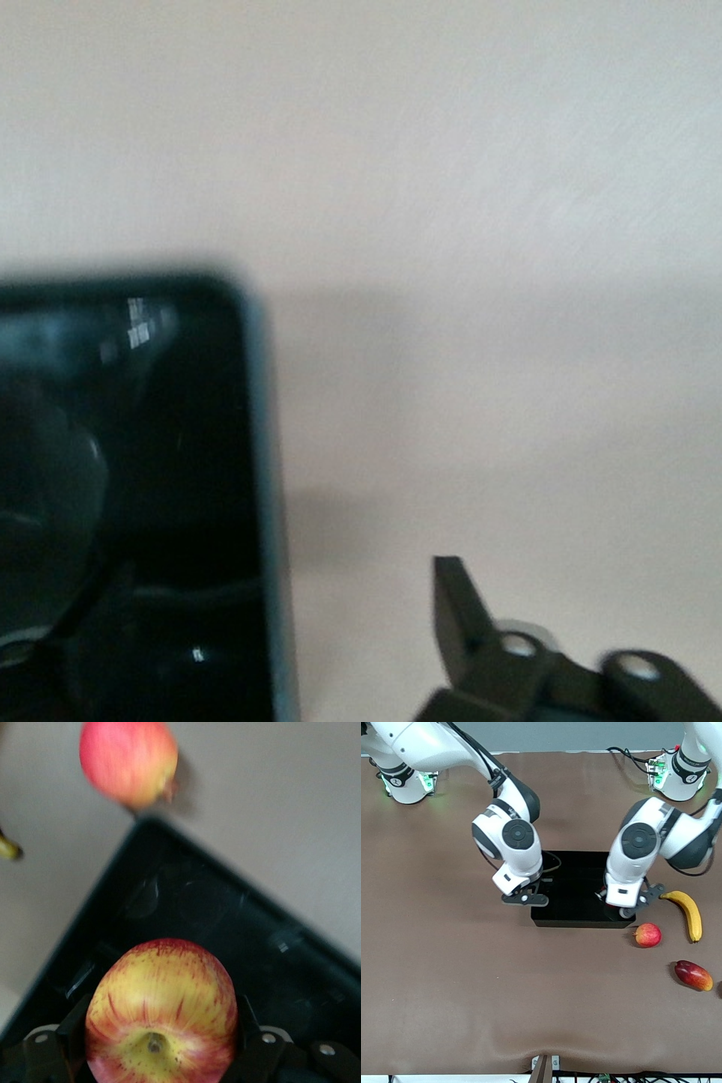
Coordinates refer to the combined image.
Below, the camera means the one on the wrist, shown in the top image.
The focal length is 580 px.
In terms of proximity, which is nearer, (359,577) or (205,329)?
(205,329)

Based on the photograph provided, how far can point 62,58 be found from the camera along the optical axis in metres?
0.222

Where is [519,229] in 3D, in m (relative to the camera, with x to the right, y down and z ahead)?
(0.066, -0.055, 0.247)

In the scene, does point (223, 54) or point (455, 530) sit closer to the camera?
point (223, 54)

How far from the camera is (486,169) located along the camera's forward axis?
0.243 m

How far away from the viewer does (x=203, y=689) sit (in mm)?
247

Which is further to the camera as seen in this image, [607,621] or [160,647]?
[607,621]

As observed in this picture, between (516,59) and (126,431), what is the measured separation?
0.216 metres

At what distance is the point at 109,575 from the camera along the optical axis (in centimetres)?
23.3

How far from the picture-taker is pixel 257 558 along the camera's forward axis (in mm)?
242

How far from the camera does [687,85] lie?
0.241 meters

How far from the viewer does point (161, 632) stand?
240 millimetres

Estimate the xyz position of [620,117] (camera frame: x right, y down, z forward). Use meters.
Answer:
(0.105, -0.099, 0.242)

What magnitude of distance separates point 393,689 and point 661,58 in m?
0.297

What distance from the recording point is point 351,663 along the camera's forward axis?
0.271m

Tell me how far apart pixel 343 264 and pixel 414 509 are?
0.369 ft

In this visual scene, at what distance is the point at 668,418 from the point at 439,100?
16.7 centimetres
